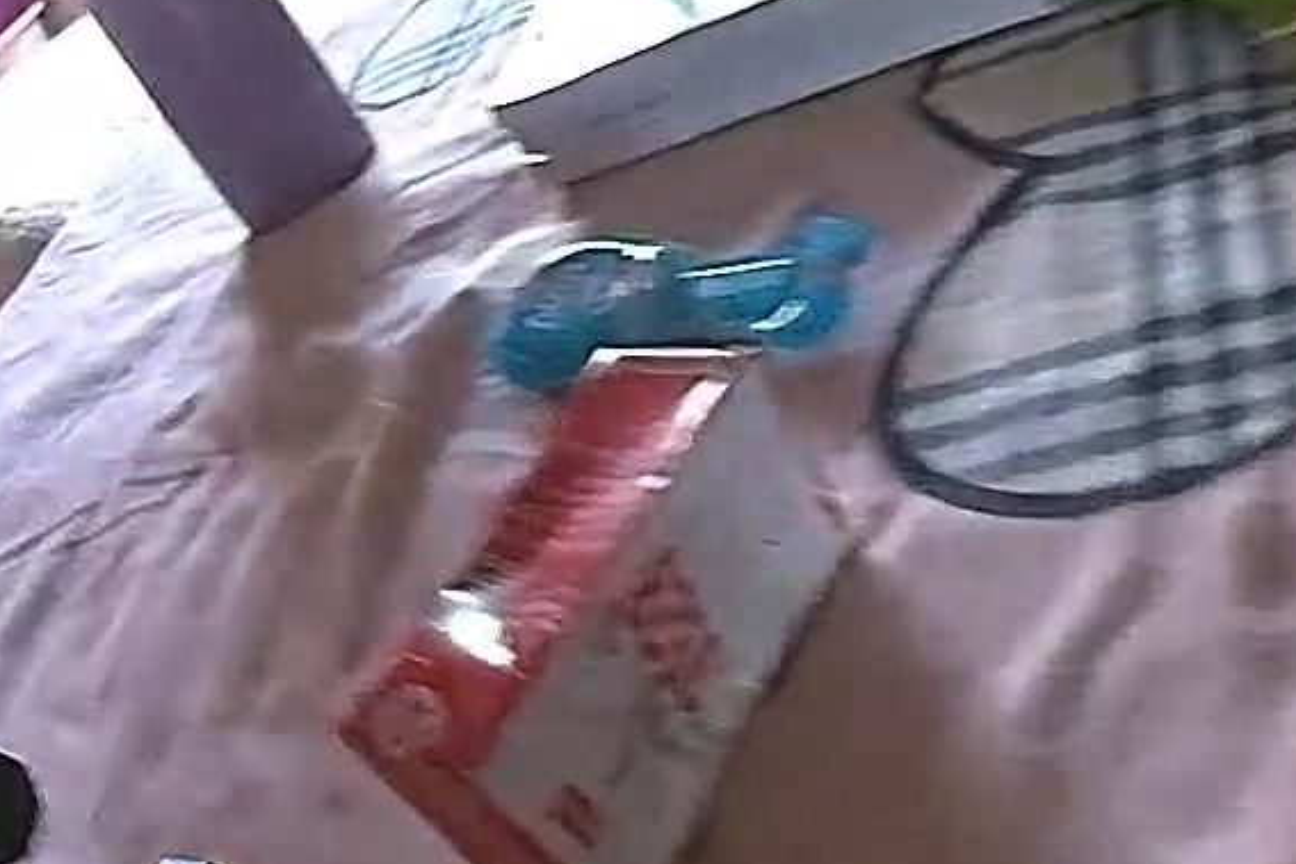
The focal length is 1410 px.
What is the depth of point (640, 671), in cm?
21.2
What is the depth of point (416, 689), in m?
0.198
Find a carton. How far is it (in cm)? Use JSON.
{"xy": [608, 641], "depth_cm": 20.7}
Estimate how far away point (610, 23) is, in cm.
40.1
